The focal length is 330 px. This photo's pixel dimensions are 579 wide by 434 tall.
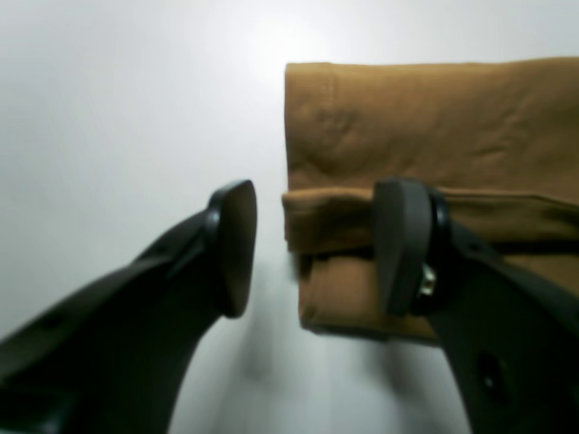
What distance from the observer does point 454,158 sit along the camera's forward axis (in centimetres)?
13.2

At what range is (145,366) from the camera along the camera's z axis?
72mm

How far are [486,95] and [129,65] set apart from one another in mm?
168

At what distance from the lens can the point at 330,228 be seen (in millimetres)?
129

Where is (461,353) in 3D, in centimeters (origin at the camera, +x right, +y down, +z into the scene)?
(4.4, 3.5, 7.9)

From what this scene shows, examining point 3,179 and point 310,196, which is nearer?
point 310,196

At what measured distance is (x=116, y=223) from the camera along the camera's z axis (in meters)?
0.168

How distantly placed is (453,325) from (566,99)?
0.411 ft

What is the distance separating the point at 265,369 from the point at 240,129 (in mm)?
116

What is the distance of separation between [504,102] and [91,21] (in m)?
0.200

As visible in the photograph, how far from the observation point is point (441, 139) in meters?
0.134

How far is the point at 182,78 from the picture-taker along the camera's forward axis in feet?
0.544

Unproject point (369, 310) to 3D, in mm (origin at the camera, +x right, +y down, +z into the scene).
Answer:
(36, 41, 142)

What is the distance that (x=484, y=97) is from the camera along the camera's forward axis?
0.136m

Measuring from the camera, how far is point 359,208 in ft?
0.400

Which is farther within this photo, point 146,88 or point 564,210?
point 146,88

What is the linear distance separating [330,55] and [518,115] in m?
0.092

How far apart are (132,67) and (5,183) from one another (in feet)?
0.278

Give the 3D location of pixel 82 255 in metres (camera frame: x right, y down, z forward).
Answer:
(-0.100, 0.019, 0.169)

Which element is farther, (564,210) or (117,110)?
(117,110)

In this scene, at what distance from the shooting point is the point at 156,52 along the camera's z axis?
16.8cm
